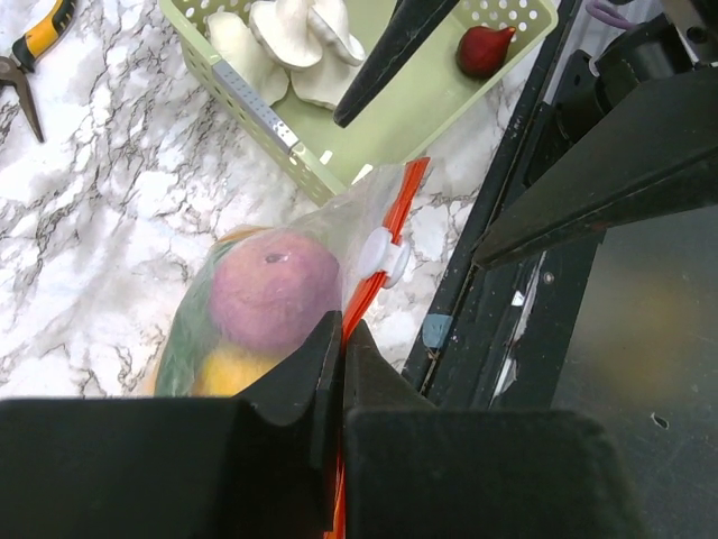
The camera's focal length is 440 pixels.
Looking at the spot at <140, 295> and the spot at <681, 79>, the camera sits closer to the spot at <681, 79>.
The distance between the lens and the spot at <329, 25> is thirty-five centimetres.
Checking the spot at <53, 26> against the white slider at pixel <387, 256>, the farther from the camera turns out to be the spot at <53, 26>.
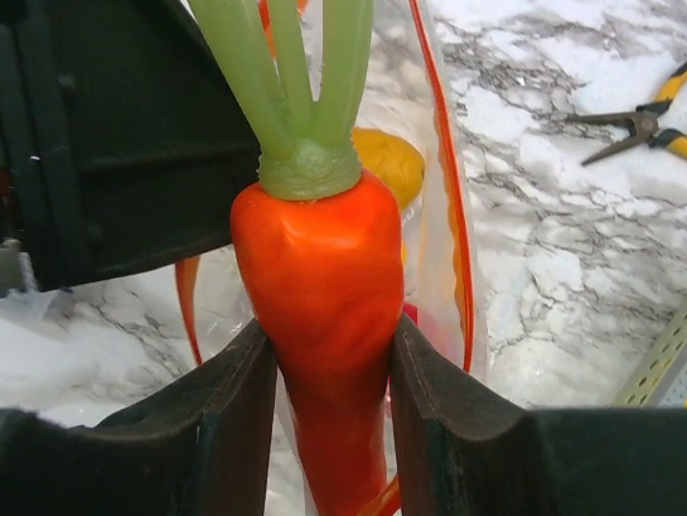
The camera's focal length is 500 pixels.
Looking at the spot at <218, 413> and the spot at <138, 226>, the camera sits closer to the spot at <218, 413>.
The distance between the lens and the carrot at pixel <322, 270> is ten centimetres.
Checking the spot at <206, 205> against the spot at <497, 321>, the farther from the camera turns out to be the spot at <497, 321>.
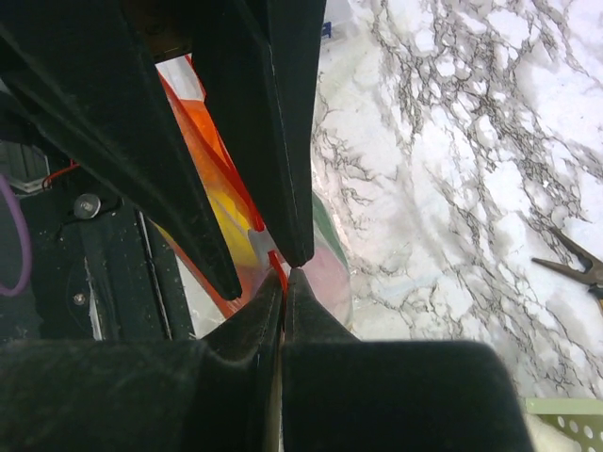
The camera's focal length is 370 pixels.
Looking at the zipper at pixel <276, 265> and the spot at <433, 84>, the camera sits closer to the zipper at pixel <276, 265>.
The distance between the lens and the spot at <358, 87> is forty-three centimetres.
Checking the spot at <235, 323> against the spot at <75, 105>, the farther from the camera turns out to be the spot at <235, 323>.
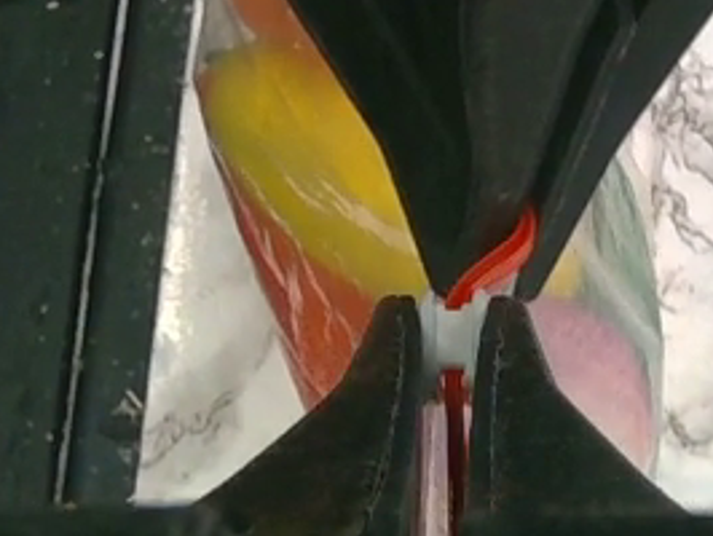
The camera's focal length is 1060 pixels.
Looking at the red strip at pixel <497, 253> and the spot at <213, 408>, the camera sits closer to the red strip at pixel <497, 253>.
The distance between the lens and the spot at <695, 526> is three centimetres.
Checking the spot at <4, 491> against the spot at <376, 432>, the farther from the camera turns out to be the spot at <4, 491>.
